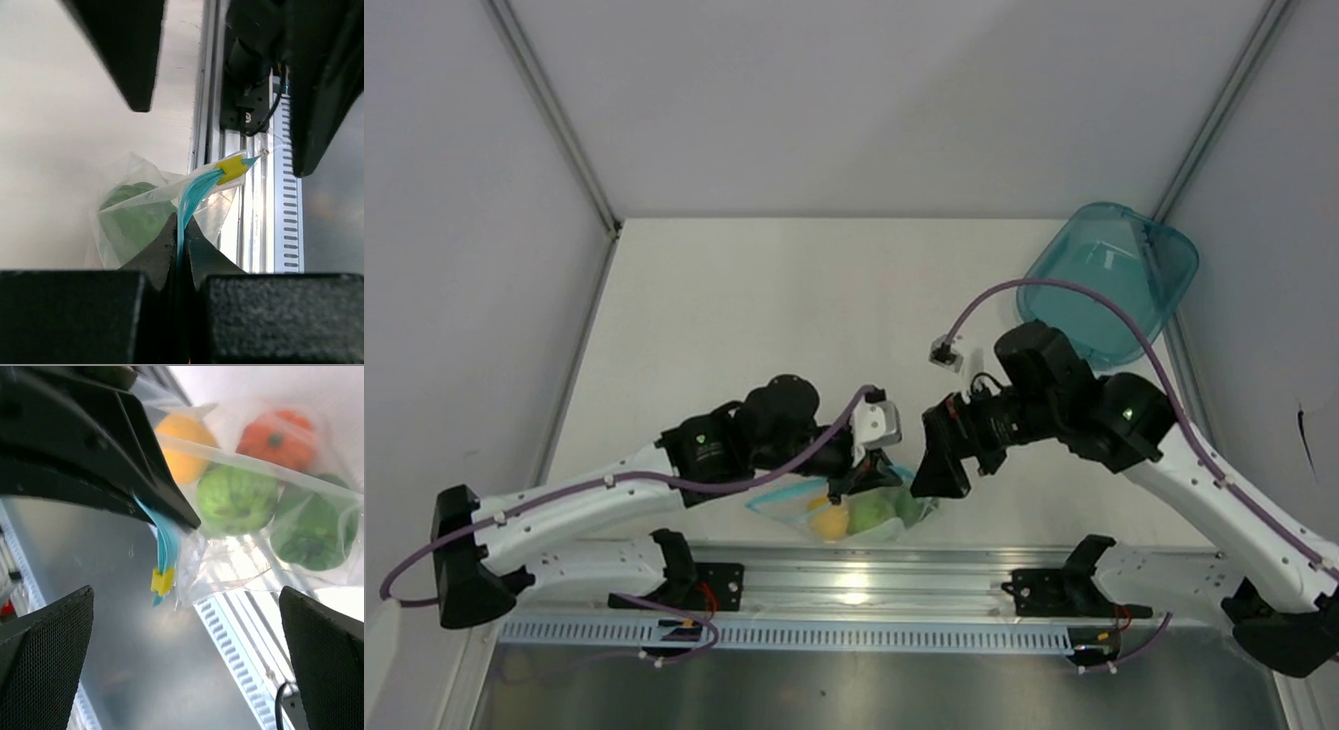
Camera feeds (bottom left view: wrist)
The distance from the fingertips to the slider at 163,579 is 1.1 inches.
